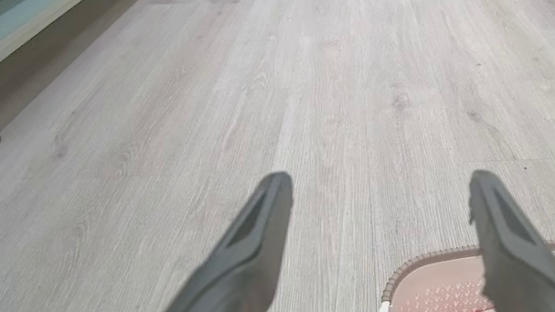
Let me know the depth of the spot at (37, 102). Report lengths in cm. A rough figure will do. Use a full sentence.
From the lens, the spot at (37, 102) is about 123 centimetres away.
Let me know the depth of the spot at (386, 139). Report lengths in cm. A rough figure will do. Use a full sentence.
From the lens, the spot at (386, 139) is about 91 centimetres away.
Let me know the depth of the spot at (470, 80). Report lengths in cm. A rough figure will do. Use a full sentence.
From the lens, the spot at (470, 80) is about 104 centimetres away.
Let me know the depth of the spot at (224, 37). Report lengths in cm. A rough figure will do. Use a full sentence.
From the lens, the spot at (224, 37) is about 142 centimetres away.
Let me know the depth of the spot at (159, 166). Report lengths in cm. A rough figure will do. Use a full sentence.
From the lens, the spot at (159, 166) is about 96 centimetres away.
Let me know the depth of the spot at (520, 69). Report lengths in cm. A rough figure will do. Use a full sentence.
From the lens, the spot at (520, 69) is about 105 centimetres away.
